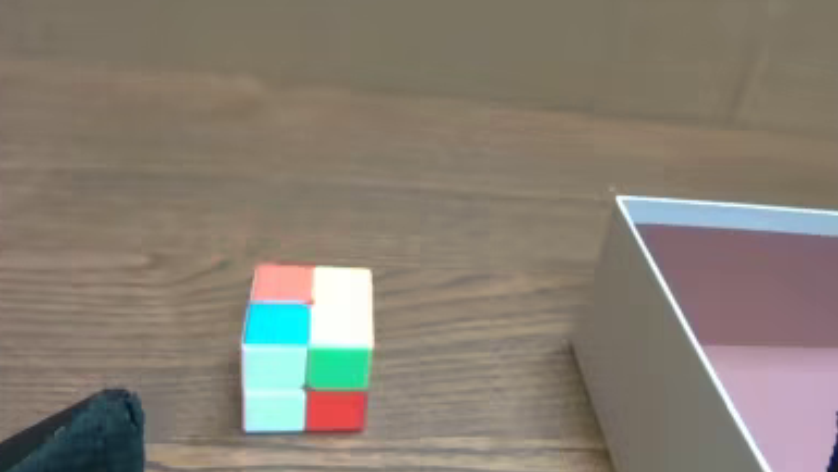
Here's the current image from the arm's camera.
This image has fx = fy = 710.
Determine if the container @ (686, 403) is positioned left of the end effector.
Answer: no
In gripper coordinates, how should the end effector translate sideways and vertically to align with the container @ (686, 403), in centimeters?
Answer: right: 6.8, down: 10.6
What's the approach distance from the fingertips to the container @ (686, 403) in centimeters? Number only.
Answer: 11.5
